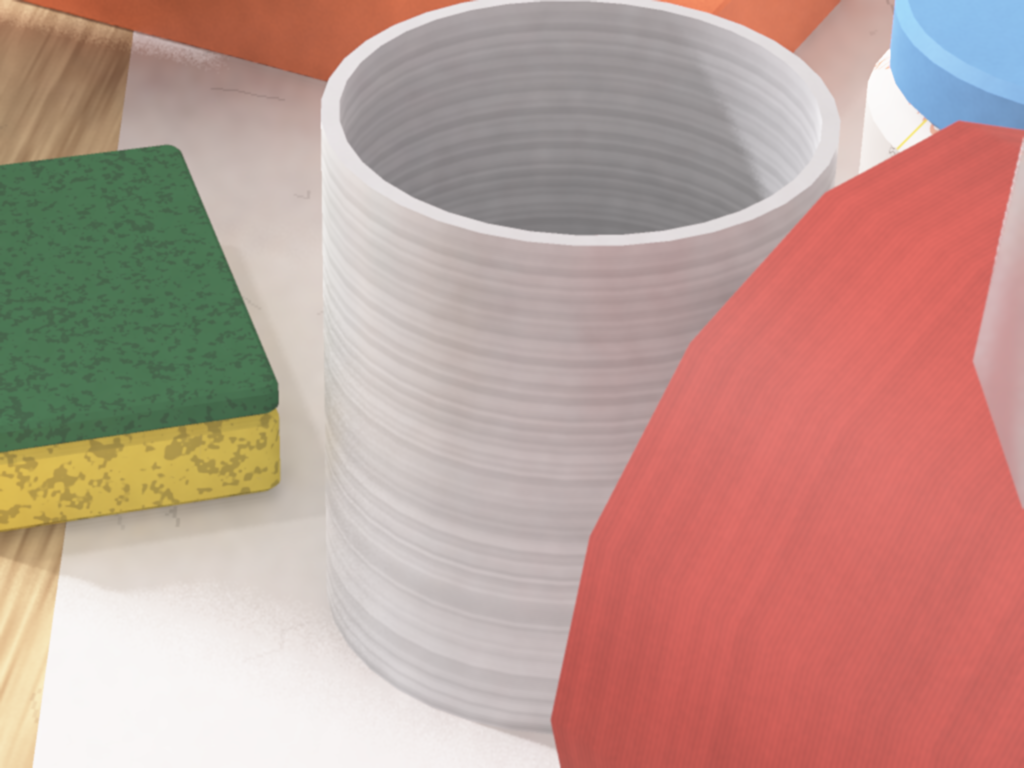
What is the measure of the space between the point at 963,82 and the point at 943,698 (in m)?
0.224

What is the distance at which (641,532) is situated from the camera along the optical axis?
327 millimetres

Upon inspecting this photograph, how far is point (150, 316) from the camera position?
22.73 inches

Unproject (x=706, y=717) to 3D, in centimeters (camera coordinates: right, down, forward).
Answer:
(2.1, 3.6, 32.4)

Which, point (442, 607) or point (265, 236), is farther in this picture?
point (265, 236)

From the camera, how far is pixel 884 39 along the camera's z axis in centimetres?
73.2

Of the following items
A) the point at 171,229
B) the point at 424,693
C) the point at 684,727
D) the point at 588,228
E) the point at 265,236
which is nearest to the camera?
the point at 684,727

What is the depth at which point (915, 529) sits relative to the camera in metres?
0.310

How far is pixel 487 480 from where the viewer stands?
490 millimetres

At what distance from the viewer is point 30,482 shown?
55.4 centimetres

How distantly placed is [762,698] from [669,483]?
0.026 m

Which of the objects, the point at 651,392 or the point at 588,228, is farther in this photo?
the point at 588,228

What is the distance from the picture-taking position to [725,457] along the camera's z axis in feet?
1.062

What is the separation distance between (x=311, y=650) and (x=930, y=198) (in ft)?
0.739

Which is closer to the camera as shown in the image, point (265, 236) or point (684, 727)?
point (684, 727)

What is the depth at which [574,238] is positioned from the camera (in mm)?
464

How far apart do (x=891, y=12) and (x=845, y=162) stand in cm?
7.7

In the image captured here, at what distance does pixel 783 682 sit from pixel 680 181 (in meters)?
0.239

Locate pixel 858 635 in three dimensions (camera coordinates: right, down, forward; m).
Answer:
(0.035, 0.026, 0.311)

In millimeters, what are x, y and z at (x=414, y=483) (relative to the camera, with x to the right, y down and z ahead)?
(-16, 16, 498)

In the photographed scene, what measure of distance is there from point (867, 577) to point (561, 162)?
24.6cm

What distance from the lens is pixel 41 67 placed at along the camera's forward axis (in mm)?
711

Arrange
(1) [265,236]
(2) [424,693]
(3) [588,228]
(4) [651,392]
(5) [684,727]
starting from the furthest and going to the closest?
(1) [265,236]
(3) [588,228]
(2) [424,693]
(4) [651,392]
(5) [684,727]
